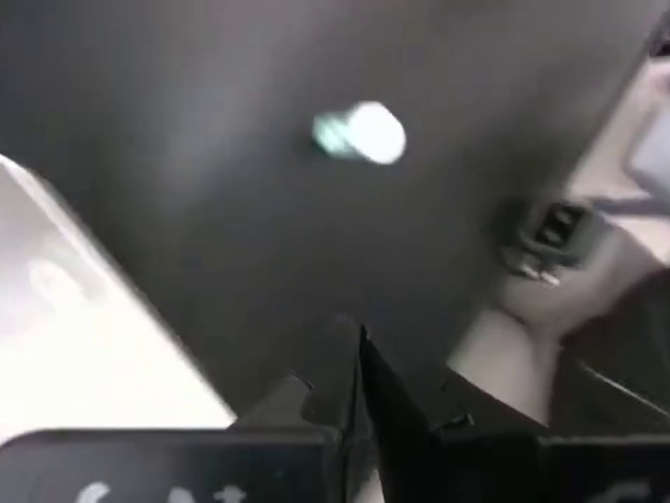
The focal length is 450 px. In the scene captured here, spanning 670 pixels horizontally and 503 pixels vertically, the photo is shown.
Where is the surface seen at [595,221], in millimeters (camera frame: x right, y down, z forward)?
(195, -23, 346)

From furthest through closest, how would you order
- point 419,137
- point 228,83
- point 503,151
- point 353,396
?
point 503,151 > point 419,137 > point 228,83 > point 353,396

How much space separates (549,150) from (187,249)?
0.980ft

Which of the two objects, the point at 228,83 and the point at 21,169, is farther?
the point at 228,83

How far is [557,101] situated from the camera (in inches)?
14.60

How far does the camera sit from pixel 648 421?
0.37 m

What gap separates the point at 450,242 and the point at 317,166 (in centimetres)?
12.8

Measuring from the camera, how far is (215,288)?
28.4cm

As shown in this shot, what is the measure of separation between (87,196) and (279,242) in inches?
4.55

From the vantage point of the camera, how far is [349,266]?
32.2 centimetres

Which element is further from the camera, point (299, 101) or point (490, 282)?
point (490, 282)

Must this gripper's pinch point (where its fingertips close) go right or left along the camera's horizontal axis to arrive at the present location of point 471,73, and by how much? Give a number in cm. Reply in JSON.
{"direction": "right", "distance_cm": 9.2}

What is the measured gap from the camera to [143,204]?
254mm

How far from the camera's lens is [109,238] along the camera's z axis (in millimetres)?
251

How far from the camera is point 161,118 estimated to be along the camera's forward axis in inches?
9.78

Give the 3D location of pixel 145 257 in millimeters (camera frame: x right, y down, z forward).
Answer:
(-111, 4, 261)

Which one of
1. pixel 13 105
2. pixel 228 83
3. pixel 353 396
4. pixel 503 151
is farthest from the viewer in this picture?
pixel 503 151

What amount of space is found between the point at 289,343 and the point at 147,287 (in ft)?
0.34

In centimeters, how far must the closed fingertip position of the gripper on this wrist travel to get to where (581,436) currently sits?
7.5

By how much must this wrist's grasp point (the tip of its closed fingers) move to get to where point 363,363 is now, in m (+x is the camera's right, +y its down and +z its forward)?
(0.000, 0.002, -0.020)

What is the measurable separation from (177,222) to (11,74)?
0.11 m

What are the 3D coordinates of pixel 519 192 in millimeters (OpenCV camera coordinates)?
(151, -49, 376)

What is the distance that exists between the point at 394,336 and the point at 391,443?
0.920 ft

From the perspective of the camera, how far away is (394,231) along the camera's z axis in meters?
0.33

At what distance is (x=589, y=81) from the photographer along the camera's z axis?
1.251 ft

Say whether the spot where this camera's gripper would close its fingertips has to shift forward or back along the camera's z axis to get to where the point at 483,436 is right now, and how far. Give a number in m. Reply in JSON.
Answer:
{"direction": "back", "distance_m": 0.064}

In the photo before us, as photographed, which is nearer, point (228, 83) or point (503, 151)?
point (228, 83)
